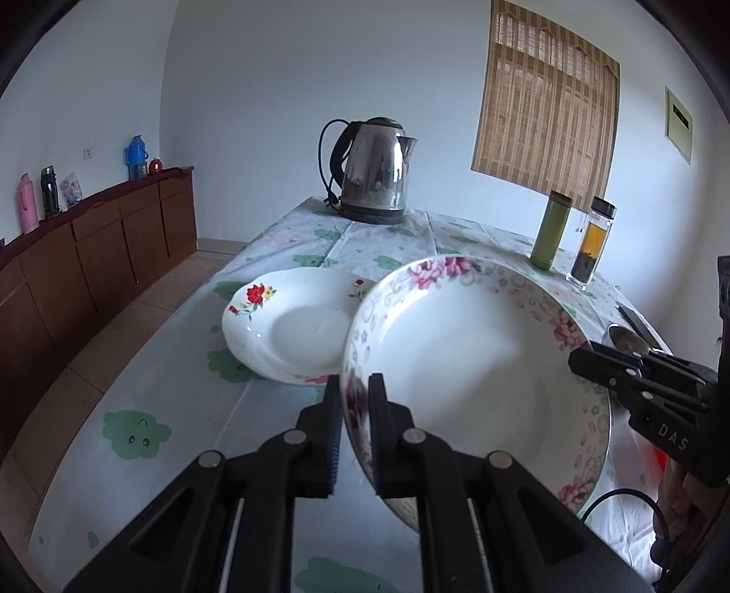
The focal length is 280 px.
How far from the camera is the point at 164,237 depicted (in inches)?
68.09

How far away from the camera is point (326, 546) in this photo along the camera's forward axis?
115 millimetres

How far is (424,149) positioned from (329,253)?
155.8cm

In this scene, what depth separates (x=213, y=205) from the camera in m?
1.991

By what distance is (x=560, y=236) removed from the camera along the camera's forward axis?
50.4 cm

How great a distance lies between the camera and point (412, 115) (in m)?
1.434

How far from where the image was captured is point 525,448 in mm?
129

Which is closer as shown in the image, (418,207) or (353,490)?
(353,490)

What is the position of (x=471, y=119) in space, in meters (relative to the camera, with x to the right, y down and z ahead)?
(0.742, -1.247, 1.378)

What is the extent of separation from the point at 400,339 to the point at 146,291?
83.65 inches

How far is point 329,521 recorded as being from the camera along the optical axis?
12.9 cm

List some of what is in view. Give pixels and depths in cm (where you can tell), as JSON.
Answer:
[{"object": "steel kettle", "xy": [374, 174], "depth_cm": 56.6}, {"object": "wooden sideboard", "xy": [91, 256]}]

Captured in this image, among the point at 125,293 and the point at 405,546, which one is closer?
the point at 405,546

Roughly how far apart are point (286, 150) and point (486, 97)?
4.735 ft

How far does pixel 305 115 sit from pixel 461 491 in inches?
80.24

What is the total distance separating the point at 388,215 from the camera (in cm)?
60.4

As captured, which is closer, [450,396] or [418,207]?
[450,396]

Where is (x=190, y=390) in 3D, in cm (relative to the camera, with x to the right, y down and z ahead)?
(-13.8, 6.5, 19.5)
